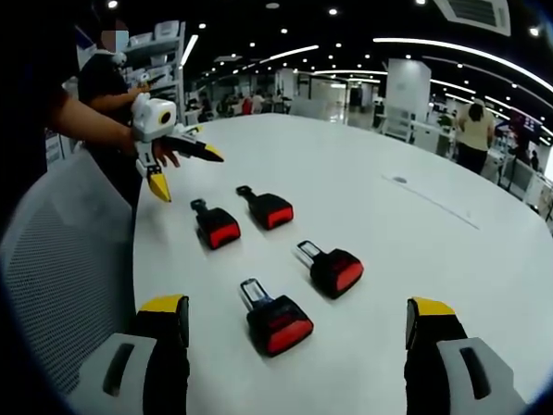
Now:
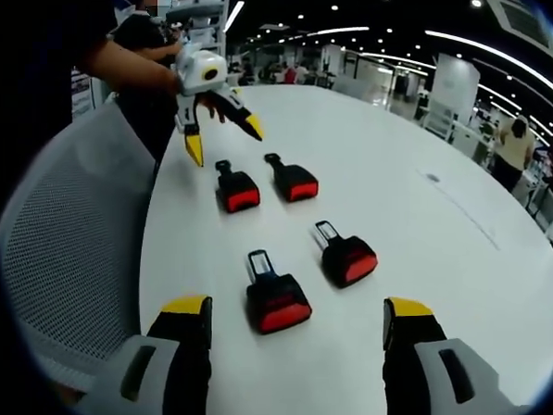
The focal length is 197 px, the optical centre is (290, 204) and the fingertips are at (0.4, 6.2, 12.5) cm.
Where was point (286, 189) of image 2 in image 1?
[263, 218]
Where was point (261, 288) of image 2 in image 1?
[260, 313]
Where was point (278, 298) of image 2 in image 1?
[278, 319]
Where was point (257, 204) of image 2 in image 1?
[239, 236]
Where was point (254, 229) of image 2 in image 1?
[240, 260]
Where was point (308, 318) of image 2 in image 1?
[312, 332]
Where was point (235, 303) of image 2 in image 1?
[238, 331]
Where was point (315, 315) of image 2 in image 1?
[317, 328]
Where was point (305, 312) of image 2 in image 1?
[307, 327]
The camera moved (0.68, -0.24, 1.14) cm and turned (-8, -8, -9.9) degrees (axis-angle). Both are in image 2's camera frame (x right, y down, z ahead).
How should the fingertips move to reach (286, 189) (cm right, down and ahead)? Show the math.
Same point in image 1: (263, 218)
Lens distortion: small
Without the rotation = (263, 218) rotated by (8, 8, 9.9) degrees = (291, 188)
Parallax in x = 291 - 286 = 5 px, too small to triangulate
Estimated depth ~ 28.6 cm
Right of the camera = (x - centre x) * depth / focal length = (286 - 290) * 28.6 / 197 = -0.6 cm
Down from the camera = (y - centre y) * depth / focal length = (189 - 204) * 28.6 / 197 = -2.2 cm
From the fingertips = (right, down, depth) - fingertips = (-0.6, -2.2, 28.6) - (0.4, 6.2, 12.5) = (-1.0, -8.4, 16.1) cm
Between the fingers? no
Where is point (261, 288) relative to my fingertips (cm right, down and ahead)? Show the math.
Same point in image 1: (260, 313)
Lens distortion: too large to triangulate
Estimated depth ~ 16.4 cm
Right of the camera ~ -2.6 cm
Down from the camera ~ 7.6 cm
From the fingertips = (right, down, depth) - fingertips = (-2.6, 7.6, 16.4) - (0.4, 6.2, 12.5) = (-3.0, 1.4, 3.9) cm
Between the fingers? no
